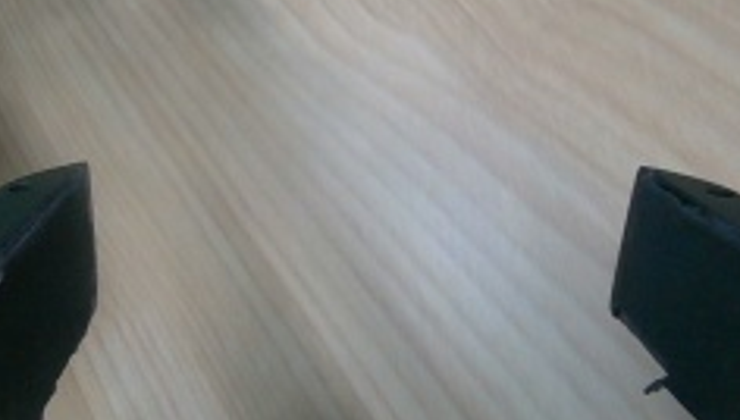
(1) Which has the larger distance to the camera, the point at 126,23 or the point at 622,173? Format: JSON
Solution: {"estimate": "point at 126,23"}
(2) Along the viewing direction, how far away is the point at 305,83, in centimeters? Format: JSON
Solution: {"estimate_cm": 18.7}
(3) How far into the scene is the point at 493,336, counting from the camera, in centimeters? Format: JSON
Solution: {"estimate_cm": 15.1}
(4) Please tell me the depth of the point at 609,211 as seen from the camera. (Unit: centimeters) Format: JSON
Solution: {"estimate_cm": 16.6}
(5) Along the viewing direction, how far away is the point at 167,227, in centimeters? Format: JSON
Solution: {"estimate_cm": 16.4}
